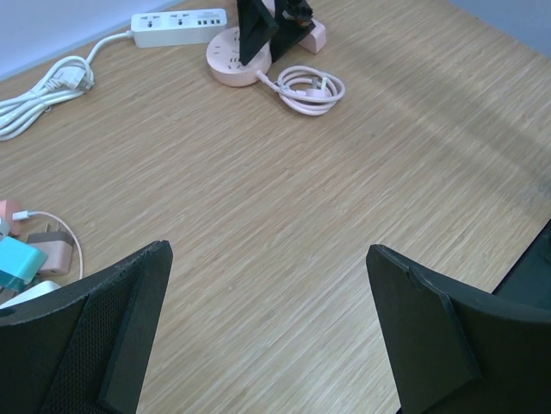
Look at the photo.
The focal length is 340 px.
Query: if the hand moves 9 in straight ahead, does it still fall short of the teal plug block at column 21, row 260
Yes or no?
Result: no
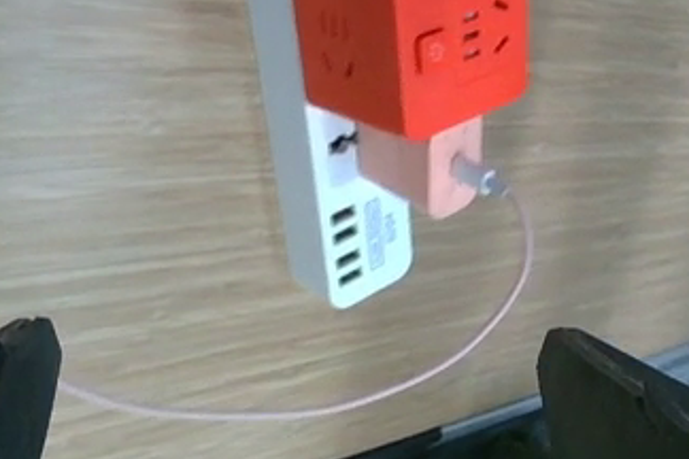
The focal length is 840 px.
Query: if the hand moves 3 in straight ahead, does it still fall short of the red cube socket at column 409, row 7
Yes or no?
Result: yes
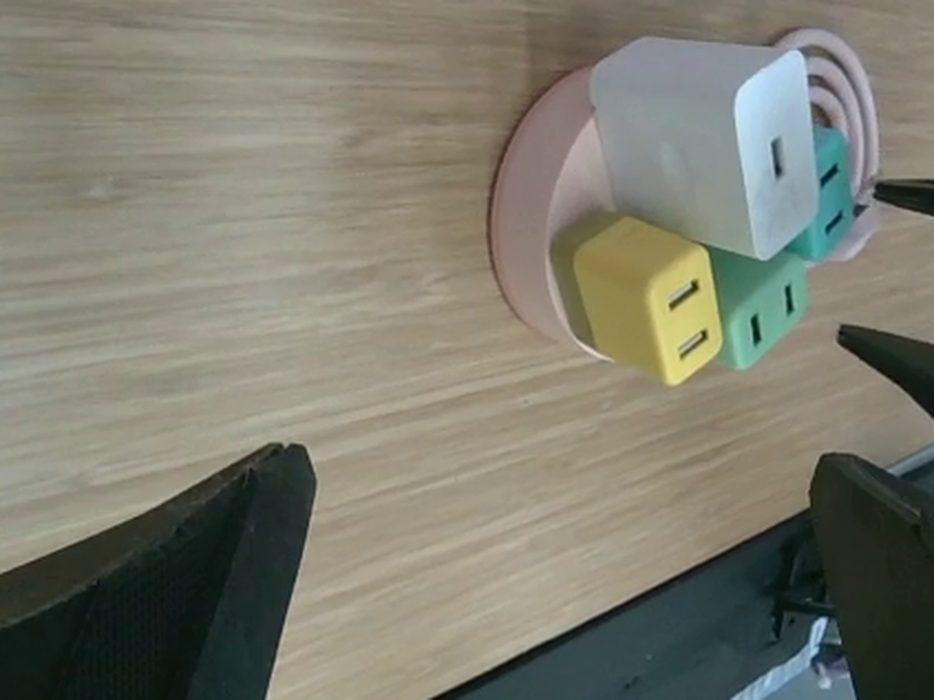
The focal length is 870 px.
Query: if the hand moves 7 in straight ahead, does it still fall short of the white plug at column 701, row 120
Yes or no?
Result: no
